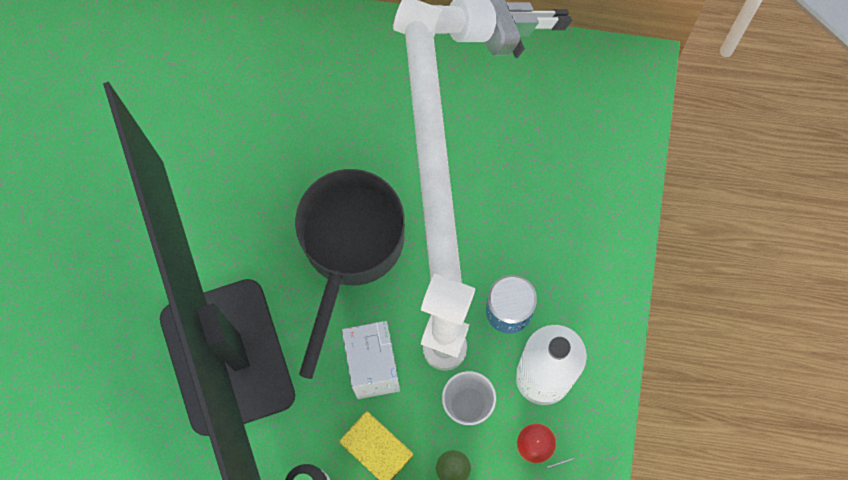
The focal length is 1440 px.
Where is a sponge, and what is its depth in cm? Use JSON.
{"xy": [376, 447], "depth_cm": 220.1}
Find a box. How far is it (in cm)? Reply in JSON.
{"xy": [371, 360], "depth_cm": 211.4}
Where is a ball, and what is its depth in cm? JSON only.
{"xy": [453, 466], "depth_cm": 217.6}
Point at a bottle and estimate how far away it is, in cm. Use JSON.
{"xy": [550, 364], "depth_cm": 198.7}
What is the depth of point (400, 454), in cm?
219.8
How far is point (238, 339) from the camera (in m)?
2.21
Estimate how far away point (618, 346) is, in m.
2.27
